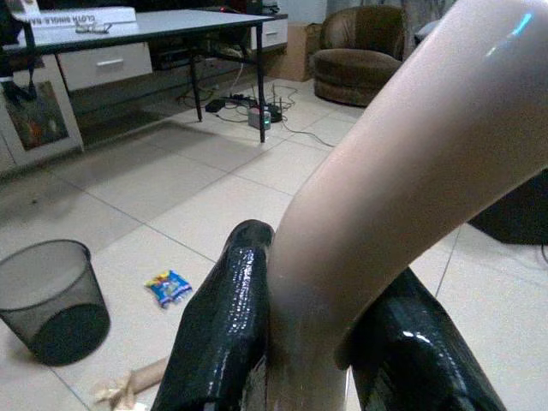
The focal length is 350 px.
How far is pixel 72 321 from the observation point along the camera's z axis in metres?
0.822

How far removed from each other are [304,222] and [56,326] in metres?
0.936

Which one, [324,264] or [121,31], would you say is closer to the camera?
[324,264]

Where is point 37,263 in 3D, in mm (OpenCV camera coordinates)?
(-609, 158, 897)

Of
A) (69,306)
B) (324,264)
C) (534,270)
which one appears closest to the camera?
(324,264)

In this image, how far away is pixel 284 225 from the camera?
6.6 centimetres

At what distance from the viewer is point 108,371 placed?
859 millimetres

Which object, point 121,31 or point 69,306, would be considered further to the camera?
point 121,31

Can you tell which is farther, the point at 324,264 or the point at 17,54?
the point at 17,54

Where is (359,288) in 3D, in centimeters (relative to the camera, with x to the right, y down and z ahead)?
(1.5, 1.5, 6.0)

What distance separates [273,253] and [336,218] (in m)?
0.015

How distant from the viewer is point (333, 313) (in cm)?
6.2

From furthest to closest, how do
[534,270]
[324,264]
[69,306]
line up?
1. [534,270]
2. [69,306]
3. [324,264]

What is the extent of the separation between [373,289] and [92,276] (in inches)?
37.30

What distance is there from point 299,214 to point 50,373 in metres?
1.054

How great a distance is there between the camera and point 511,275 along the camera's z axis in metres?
1.105

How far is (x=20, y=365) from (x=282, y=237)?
110.8 centimetres

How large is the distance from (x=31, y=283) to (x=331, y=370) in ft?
3.504

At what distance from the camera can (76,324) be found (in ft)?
2.732

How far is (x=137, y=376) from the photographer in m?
0.826

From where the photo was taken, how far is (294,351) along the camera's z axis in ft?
0.222

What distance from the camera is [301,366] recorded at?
2.75 inches

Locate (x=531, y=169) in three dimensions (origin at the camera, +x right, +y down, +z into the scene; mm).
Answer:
(51, -7, 68)
